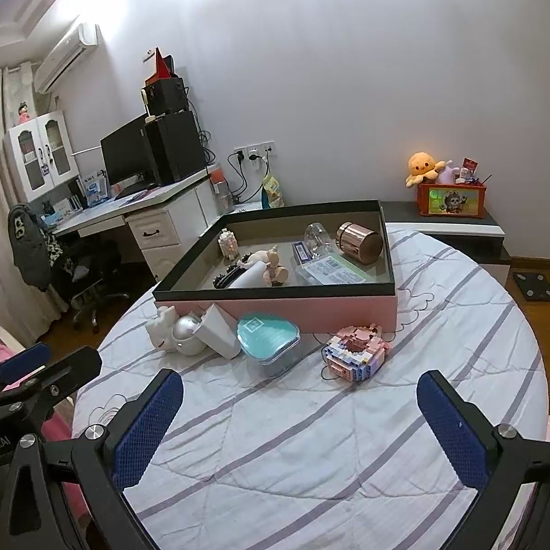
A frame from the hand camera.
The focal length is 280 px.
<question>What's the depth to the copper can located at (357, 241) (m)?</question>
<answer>0.35 m.</answer>
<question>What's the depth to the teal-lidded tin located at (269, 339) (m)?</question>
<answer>0.26 m.</answer>
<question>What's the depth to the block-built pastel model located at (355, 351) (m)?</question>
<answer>0.25 m.</answer>
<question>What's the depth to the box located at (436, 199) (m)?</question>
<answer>1.13 m.</answer>
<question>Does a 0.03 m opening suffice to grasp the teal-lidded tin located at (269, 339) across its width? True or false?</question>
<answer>False.</answer>
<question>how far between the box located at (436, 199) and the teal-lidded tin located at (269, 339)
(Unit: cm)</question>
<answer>119 cm.</answer>
